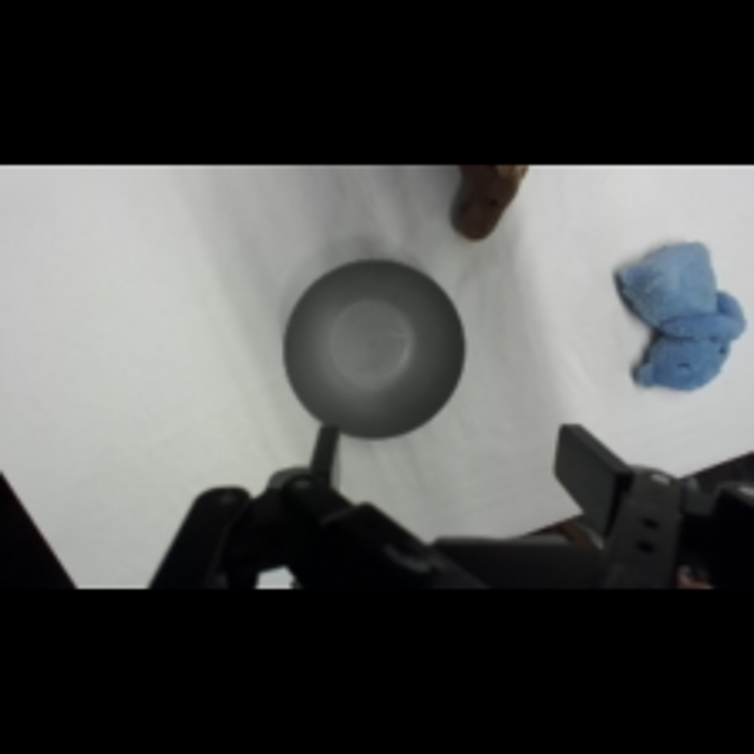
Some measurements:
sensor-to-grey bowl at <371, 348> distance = 17.7 inches
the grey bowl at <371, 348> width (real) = 6.9 inches
